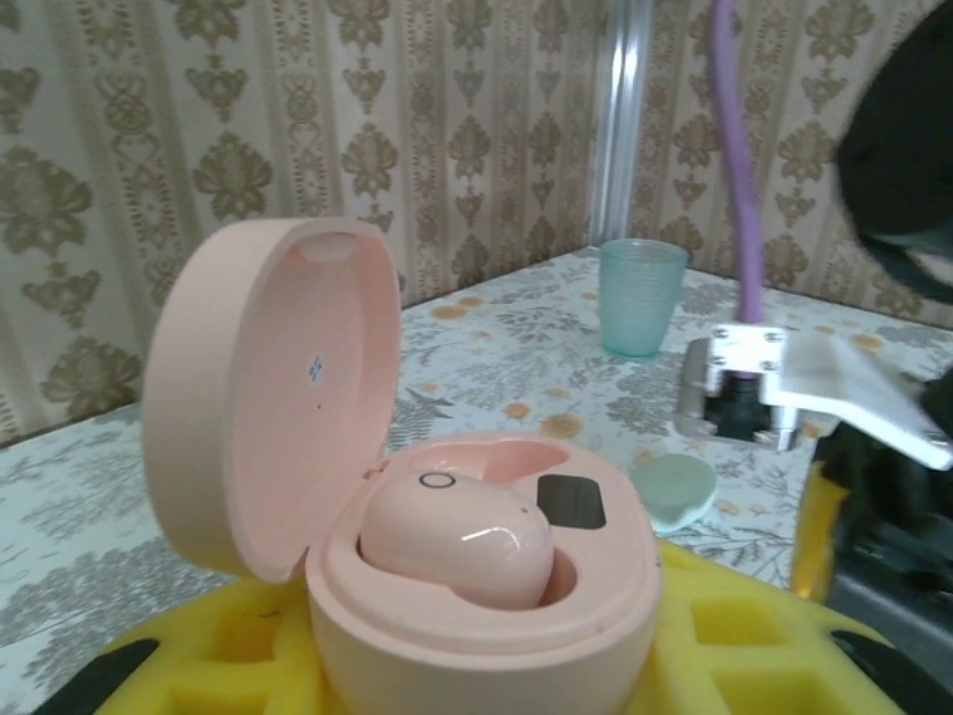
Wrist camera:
**Report the longest visible dimension of the pink earbud. Report lengths in millimetres. A rough figure will do. Answer in a sentence.**
The longest visible dimension of the pink earbud is 21 millimeters.

**What's the distance between the pink earbud at (438,528) and the pink charging case at (273,371)? Report lengths in millimetres. A rough figure will do. Reply in plain English.**
Straight-line distance, the pink earbud at (438,528) to the pink charging case at (273,371): 29 millimeters.

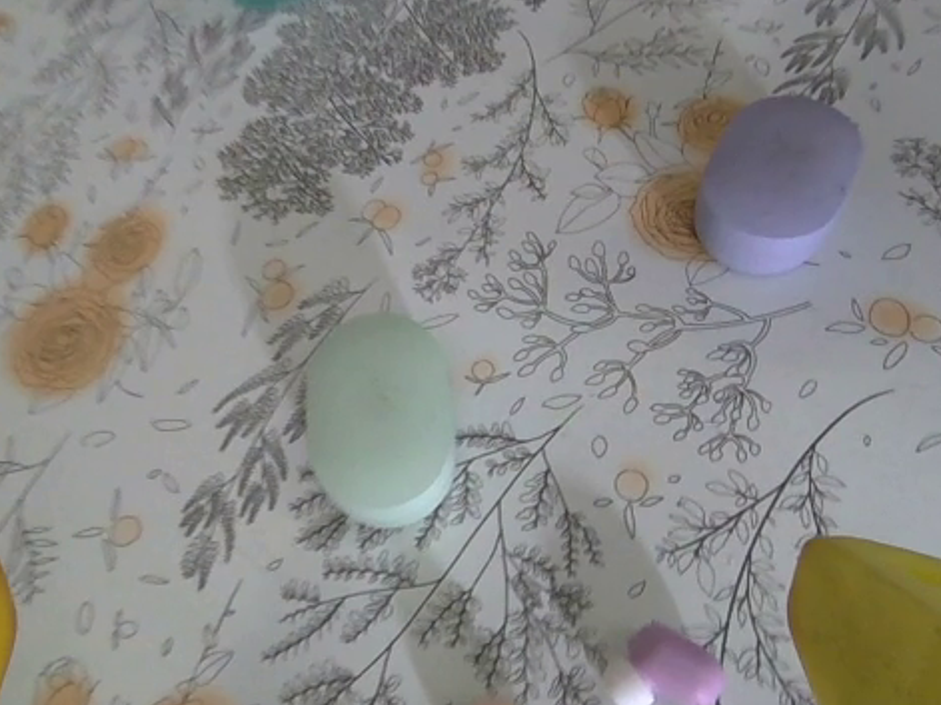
**Report the longest visible dimension of the lilac charging case at (784,164). Report lengths in millimetres. A rough figure will do. Answer in a sentence.**
The longest visible dimension of the lilac charging case at (784,164) is 59 millimeters.

